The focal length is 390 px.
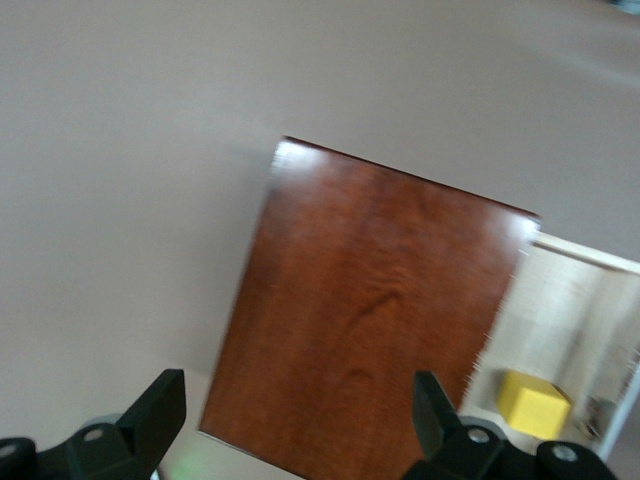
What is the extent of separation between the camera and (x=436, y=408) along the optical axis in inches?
4.77

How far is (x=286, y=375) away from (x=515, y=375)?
0.873ft

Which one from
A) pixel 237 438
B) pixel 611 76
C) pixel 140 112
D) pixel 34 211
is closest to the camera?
pixel 237 438

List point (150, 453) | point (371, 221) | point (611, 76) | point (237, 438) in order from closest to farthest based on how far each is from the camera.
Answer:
point (150, 453)
point (371, 221)
point (237, 438)
point (611, 76)

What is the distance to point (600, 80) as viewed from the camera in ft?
1.717

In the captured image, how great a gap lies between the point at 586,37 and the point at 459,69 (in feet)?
0.548

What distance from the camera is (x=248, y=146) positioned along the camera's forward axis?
619 mm

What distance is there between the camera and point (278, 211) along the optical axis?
1.310 ft

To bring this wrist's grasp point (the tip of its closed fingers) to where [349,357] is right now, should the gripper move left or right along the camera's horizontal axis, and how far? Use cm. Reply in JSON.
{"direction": "right", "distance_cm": 3.7}

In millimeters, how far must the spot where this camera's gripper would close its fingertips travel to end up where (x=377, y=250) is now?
235

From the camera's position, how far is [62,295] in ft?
2.314

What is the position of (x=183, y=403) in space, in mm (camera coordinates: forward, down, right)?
(153, 63, -55)

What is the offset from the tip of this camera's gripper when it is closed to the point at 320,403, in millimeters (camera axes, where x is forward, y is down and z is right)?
(243, 106, 8)

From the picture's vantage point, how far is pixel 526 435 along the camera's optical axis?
46.8 centimetres

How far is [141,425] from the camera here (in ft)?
0.376

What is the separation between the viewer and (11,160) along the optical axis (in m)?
0.700

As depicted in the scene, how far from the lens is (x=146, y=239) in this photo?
665mm

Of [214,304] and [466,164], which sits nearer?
[466,164]

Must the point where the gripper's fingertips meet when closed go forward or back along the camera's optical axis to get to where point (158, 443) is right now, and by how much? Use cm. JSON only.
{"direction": "back", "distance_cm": 3.7}

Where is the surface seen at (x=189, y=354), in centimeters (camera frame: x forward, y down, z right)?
(67.0, 19.1, -23.2)

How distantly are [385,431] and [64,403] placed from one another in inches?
25.66

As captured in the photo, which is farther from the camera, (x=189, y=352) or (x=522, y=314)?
(x=189, y=352)

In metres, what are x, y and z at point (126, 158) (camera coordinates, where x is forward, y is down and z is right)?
(0.659, -0.147, -0.336)

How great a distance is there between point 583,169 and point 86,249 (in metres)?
0.809

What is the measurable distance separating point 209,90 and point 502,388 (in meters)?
0.601

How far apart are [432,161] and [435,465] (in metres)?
0.531

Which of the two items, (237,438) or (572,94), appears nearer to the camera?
(237,438)
